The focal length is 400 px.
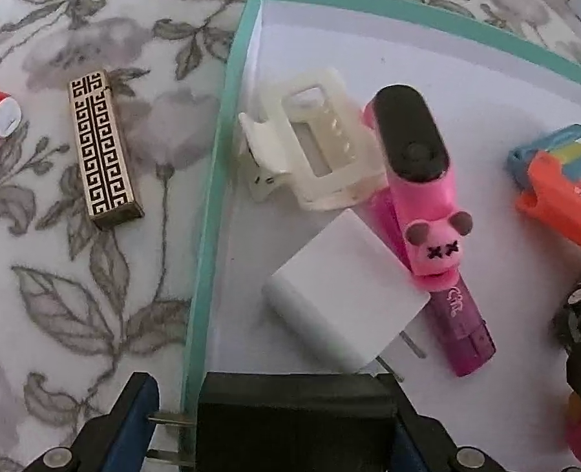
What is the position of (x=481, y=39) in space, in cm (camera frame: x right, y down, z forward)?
(11.0, -11.5, 18.9)

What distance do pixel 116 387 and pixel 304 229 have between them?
9.7 cm

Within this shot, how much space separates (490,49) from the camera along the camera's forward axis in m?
0.19

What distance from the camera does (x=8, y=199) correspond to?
15.5 centimetres

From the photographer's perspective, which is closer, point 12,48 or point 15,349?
point 15,349

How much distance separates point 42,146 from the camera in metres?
0.17

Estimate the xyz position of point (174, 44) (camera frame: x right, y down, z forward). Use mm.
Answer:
(-60, -105, 191)

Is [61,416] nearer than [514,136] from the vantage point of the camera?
Yes

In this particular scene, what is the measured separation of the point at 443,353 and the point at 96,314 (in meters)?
0.14

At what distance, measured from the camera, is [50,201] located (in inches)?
6.16

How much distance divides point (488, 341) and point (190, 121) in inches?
6.30

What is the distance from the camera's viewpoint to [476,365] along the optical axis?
138mm

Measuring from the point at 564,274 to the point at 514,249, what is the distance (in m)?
0.04

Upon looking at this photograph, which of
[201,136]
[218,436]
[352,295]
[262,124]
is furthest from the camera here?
[201,136]

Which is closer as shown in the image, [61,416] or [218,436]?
[218,436]

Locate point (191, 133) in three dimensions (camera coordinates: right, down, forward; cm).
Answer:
(-4.4, -4.7, 17.3)

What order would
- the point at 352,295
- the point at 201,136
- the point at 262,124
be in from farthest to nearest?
the point at 201,136 > the point at 262,124 > the point at 352,295

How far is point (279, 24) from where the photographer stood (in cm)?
19.6

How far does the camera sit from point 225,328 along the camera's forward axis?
5.67 inches

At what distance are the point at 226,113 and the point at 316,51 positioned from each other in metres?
0.08

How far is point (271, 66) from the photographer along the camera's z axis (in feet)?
0.61

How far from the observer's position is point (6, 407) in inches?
4.90

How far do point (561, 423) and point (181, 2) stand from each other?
305 mm
